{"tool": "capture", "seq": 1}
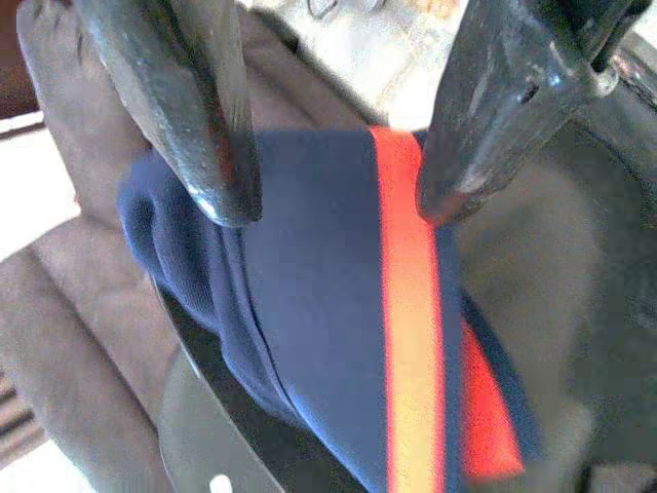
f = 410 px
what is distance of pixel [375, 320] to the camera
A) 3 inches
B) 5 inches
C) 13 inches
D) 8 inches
B
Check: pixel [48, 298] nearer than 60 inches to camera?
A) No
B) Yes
B
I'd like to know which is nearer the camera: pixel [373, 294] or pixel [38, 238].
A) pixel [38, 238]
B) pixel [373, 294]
B
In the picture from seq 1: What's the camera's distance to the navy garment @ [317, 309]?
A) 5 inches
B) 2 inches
A
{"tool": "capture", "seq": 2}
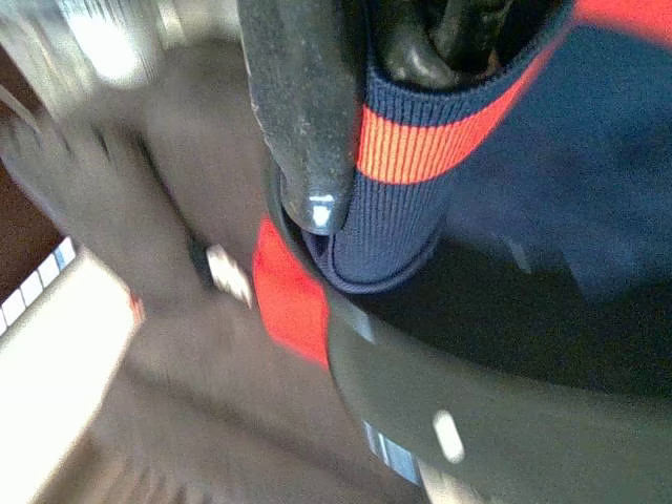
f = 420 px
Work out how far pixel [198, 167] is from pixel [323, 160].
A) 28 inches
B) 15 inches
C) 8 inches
A
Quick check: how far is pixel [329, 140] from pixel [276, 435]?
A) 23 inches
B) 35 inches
B
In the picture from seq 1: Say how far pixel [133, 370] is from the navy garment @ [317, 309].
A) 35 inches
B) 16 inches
A
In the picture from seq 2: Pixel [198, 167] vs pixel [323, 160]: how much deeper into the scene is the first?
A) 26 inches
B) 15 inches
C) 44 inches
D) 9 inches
A
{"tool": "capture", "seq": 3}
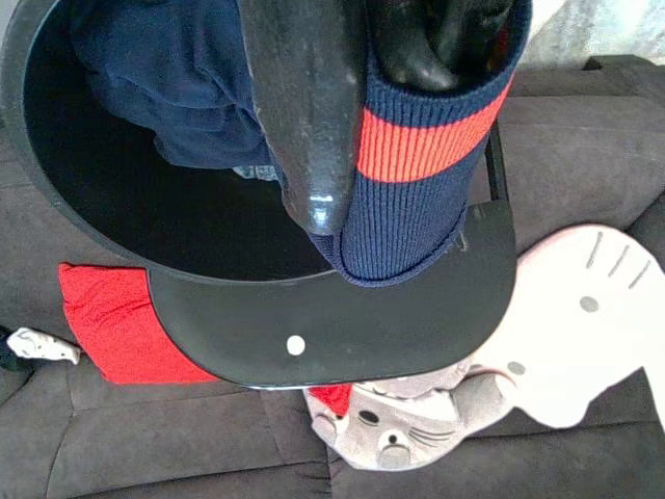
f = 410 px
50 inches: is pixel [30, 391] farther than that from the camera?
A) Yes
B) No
B
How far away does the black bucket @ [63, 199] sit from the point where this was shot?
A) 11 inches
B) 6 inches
A
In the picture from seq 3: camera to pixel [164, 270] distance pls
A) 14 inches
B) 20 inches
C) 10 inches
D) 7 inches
A
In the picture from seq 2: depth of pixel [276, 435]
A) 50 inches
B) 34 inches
B
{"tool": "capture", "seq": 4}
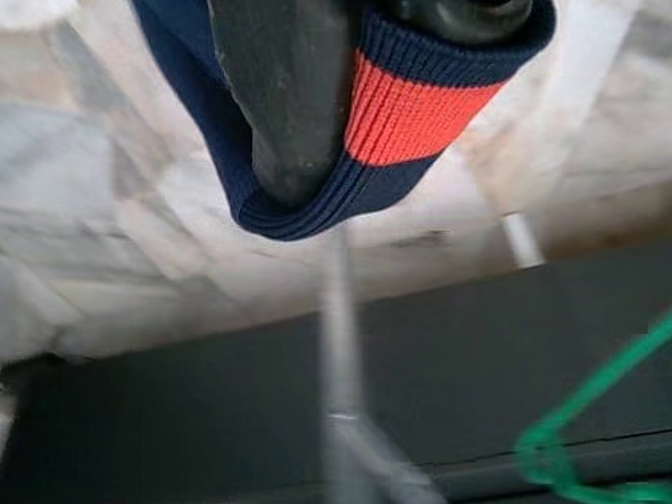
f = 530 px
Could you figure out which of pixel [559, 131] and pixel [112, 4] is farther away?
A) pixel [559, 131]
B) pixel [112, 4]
A
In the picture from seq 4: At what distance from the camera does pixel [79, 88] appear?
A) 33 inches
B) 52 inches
A
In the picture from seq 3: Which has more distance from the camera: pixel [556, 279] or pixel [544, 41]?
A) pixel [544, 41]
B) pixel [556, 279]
A
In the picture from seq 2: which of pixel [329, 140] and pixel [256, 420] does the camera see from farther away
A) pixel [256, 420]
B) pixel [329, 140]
A
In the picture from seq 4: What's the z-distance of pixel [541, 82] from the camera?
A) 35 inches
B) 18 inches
A
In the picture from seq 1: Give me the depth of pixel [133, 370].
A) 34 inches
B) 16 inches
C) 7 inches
A
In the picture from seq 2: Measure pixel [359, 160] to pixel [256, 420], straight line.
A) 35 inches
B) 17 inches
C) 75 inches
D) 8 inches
A
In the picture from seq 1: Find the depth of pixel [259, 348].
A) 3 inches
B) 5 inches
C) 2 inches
B
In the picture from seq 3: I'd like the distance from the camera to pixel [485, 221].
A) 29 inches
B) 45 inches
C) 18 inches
C
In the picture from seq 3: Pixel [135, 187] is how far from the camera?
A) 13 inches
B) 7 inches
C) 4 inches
A
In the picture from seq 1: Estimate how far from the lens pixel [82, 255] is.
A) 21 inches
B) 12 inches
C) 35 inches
C
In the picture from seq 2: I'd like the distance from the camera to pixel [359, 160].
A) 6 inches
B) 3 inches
B
